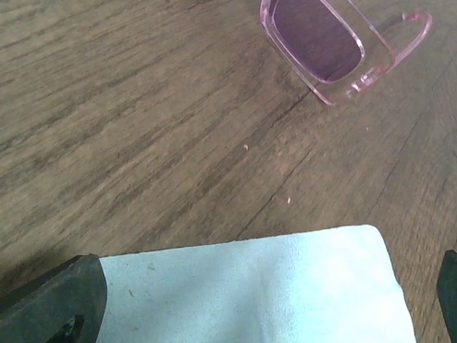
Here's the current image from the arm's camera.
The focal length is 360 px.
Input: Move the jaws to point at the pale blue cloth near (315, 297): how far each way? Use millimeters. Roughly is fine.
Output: right by 17 and down by 38
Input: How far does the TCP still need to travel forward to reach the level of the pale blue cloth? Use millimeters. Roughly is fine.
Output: 27
